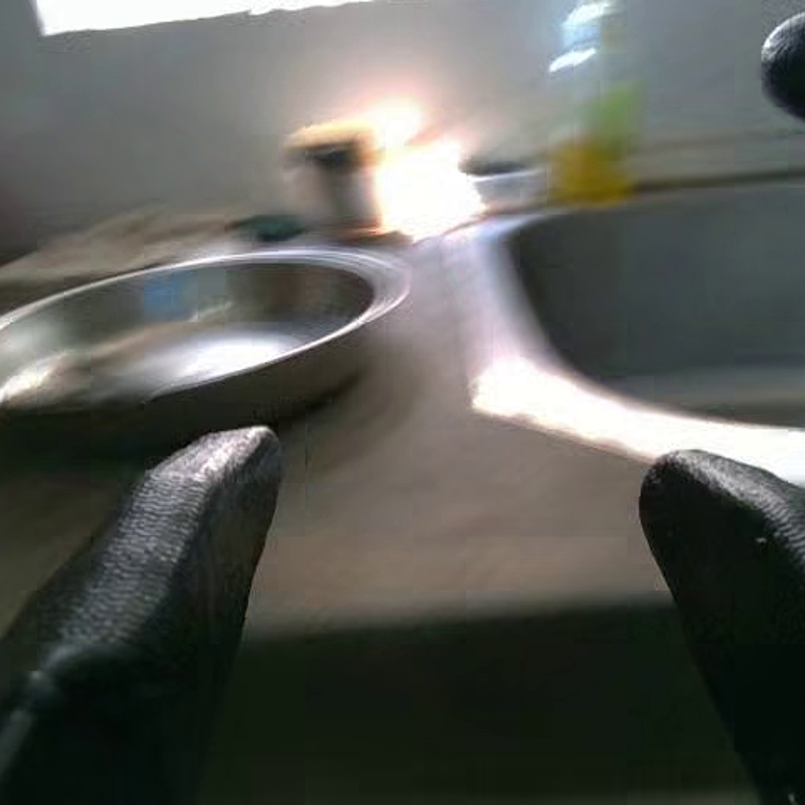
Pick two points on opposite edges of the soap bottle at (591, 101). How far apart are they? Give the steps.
True size ≈ 6.9 cm
Edges: (554, 101), (636, 101)
Size in pixels = 636 - 554 = 82 px
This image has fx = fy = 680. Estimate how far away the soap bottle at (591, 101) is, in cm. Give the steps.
Depth = focal length * true size / size in pixels = 680 * 6.9 / 82 = 57.2 cm
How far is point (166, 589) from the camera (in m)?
0.061
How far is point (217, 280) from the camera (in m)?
0.365
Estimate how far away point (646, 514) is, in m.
0.102
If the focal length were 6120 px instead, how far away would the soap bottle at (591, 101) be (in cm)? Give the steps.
Depth = focal length * true size / size in pixels = 6120 * 6.9 / 82 = 515.0 cm
